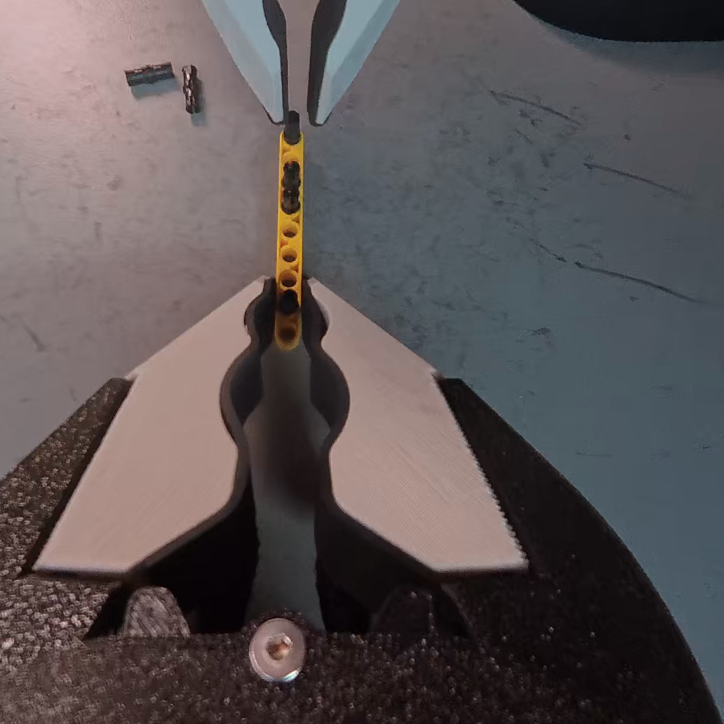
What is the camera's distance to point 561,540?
74mm

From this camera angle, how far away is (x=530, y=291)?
0.167 meters

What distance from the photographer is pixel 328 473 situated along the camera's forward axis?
0.257 ft

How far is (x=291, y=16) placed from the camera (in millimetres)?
170

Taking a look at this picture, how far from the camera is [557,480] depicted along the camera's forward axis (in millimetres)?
82

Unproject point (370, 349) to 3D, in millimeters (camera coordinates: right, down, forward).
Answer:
(1, -3, 107)

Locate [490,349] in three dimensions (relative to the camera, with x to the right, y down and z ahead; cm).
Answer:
(3.8, -0.5, 16.1)

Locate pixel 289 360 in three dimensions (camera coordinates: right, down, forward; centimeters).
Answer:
(-2.3, -0.1, 14.8)

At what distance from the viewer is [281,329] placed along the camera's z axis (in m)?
0.144

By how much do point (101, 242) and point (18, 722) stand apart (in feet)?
0.435

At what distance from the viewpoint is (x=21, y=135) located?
144mm

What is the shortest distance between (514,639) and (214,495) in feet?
0.138

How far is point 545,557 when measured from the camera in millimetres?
71

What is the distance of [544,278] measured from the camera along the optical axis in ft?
0.553
